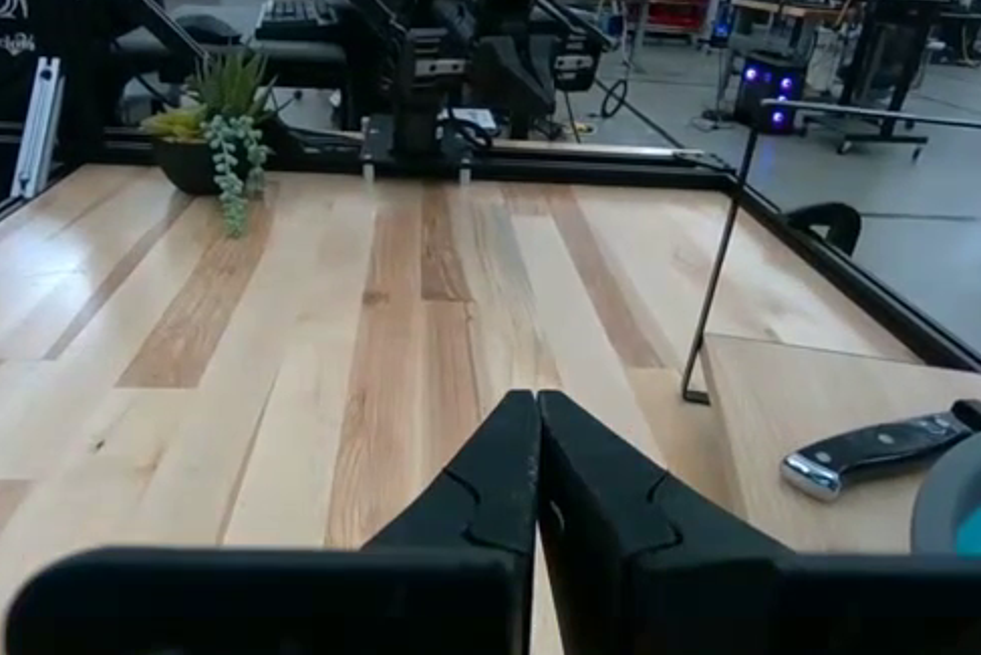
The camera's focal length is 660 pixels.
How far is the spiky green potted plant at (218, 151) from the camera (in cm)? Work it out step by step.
Actual size ≈ 11.7 cm
Edges: (181, 189), (267, 103)
Size in the image = √((267 − 181)² + (189 − 103)²) = 122 px
Depth = focal length × actual size ÷ size in the image = 660 × 11.7 ÷ 122 = 63.3 cm
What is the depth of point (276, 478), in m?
0.322
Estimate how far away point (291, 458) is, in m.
0.335
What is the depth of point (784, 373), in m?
0.355
